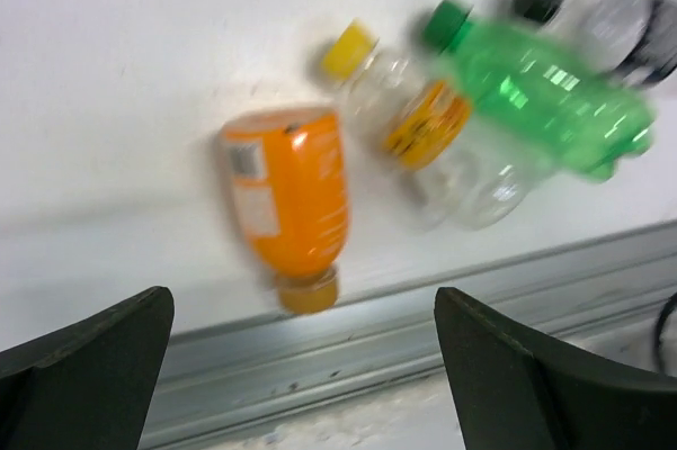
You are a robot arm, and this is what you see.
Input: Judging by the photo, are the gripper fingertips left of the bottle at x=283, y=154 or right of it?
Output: right
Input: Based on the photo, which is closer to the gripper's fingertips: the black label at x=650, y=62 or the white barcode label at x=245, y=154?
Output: the white barcode label
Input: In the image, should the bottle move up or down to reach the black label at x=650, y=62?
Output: up
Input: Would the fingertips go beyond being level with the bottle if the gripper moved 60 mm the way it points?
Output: no
